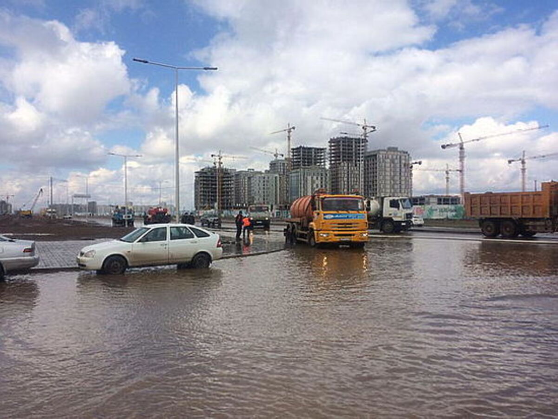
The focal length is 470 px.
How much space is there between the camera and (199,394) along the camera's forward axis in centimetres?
462

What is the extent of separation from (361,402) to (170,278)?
892 centimetres

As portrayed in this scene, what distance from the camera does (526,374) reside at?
16.9 feet

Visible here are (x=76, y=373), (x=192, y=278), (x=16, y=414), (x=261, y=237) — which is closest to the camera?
(x=16, y=414)

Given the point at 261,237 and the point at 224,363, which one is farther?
the point at 261,237

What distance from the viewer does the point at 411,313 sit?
26.3 ft

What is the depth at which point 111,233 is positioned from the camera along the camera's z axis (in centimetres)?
3509

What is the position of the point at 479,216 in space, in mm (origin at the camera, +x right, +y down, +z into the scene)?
(12062, 455, 28491)

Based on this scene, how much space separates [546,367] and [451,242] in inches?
810

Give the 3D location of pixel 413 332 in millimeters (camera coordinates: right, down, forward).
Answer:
(1949, 1775, 6848)

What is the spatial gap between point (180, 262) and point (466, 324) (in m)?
9.07

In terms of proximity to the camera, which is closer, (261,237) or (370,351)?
(370,351)

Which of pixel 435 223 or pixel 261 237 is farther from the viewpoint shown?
pixel 435 223

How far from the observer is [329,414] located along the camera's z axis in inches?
164

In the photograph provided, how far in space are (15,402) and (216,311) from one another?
4.13 metres

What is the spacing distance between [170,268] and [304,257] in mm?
5277

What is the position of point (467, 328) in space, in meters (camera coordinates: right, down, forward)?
(2.82, 1.77, 7.05)

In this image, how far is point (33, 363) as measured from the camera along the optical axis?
18.2 ft

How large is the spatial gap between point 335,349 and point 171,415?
2519 mm

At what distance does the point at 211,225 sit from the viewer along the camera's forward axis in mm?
54746

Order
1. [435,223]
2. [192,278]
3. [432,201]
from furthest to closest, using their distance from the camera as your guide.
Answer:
[432,201] → [435,223] → [192,278]

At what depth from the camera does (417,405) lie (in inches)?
171

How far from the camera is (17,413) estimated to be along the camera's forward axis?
421cm
